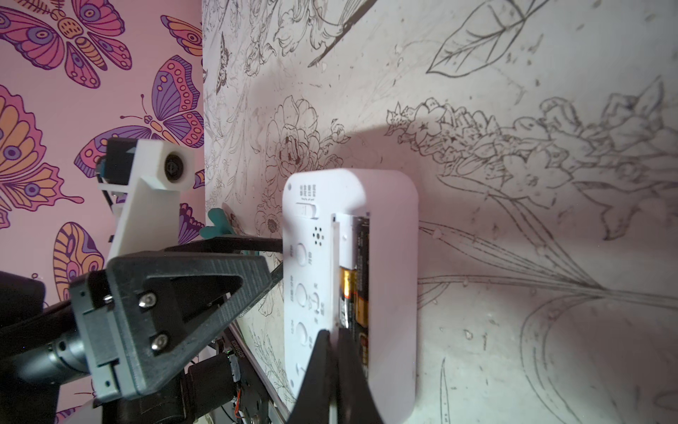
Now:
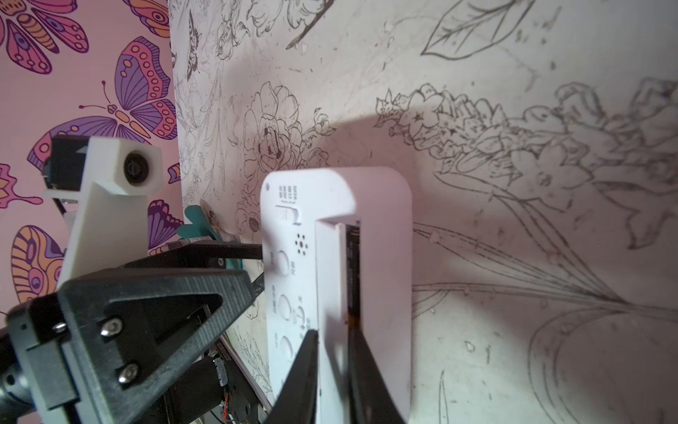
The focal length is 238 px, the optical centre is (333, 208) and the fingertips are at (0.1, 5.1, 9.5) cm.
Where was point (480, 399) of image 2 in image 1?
[478, 385]
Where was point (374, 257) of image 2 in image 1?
[382, 247]
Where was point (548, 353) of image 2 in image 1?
[538, 338]
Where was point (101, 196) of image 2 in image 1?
[145, 190]
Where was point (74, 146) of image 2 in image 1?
[125, 147]
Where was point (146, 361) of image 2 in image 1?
[174, 334]
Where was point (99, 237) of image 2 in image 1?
[141, 226]
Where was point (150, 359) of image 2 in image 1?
[178, 333]
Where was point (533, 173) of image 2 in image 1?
[522, 175]
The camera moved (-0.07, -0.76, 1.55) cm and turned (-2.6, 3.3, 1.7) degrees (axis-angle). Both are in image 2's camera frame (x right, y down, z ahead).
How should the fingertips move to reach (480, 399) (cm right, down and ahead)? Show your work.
Same point in image 1: (478, 385)
Lens distortion: small
With the camera's turn undone = (478, 385) rotated by (2.6, -3.3, -1.7) degrees = (460, 360)
Disparity in y = 360 - 399 = -39 px
Pixels from centre = 360 - 208 = 152 px
Depth = (focal length · move down - pixels from centre · move ahead) / disparity = (238 · (-0.76) - 152 · 1.55) / (-39) = (-180.88 - 235.6) / (-39) = -416.48 / (-39) = 10.7 cm
Right of the camera ≈ 6.6 cm
Down from the camera ≈ 8.0 cm
From the fingertips = (right, down, depth) - fingertips = (6.6, 8.0, 10.7) - (0.1, 5.1, 9.5) = (6.5, 2.9, 1.2) cm
Would closing now pinch that exact spot? no
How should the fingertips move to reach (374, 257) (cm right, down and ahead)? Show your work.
Same point in image 1: (382, 247)
Lens distortion: small
With the camera's turn undone = (382, 247) rotated by (2.6, -3.3, -1.7) degrees = (369, 234)
Disparity in y = 234 - 257 = -23 px
Pixels from centre = 234 - 208 = 26 px
Depth = (focal length · move down - pixels from centre · move ahead) / disparity = (238 · (-0.76) - 26 · 1.55) / (-23) = (-180.88 - 40.3) / (-23) = -221.18 / (-23) = 9.6 cm
Right of the camera = (x - centre x) · depth / focal length = (374 - 333) · 9.6 / 238 = 1.7 cm
Down from the camera = (y - centre y) · depth / focal length = (257 - 208) · 9.6 / 238 = 2.0 cm
From the fingertips = (right, down, depth) - fingertips = (1.7, 2.0, 9.6) - (0.1, 5.1, 9.5) = (1.6, -3.1, 0.1) cm
Would closing now pinch that exact spot? no
